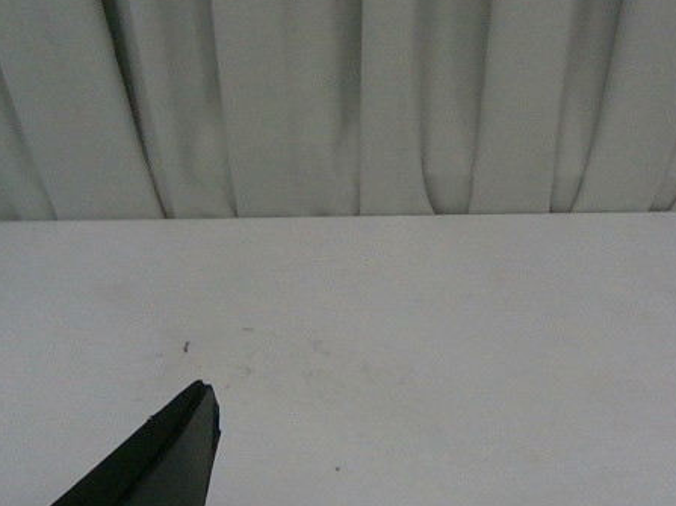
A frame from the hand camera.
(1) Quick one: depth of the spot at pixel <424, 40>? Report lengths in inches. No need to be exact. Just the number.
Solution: 22
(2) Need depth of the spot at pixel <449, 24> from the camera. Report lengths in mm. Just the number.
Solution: 547
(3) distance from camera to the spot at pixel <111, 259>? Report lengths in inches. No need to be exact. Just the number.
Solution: 26
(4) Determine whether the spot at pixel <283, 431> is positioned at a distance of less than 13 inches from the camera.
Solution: No.
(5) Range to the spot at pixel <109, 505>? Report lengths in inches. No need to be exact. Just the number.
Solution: 3
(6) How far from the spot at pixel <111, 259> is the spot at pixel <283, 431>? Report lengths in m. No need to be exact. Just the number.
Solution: 0.32
